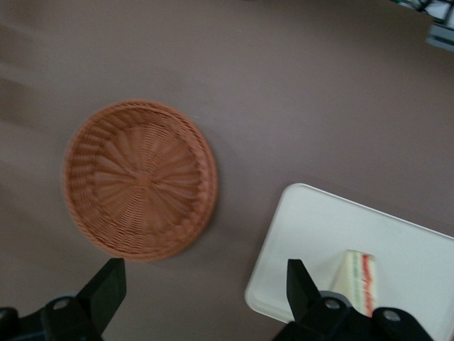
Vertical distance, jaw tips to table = 0.373 m
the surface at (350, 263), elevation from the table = 0.015 m
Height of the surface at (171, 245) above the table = 0.051 m
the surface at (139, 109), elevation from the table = 0.049 m
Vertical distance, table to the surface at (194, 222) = 0.047 m
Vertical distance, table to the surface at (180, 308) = 0.000 m
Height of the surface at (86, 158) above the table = 0.028 m
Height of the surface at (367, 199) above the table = 0.000 m
